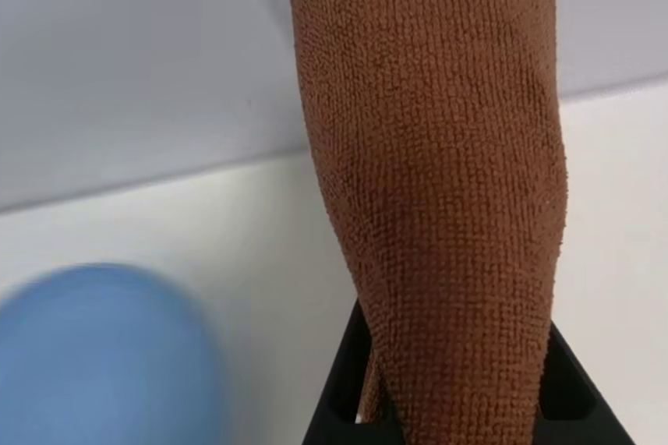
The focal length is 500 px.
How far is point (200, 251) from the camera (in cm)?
34.4
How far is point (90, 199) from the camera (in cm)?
37.8
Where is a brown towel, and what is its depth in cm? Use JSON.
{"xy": [440, 233], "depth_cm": 7.5}
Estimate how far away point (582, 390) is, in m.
0.085
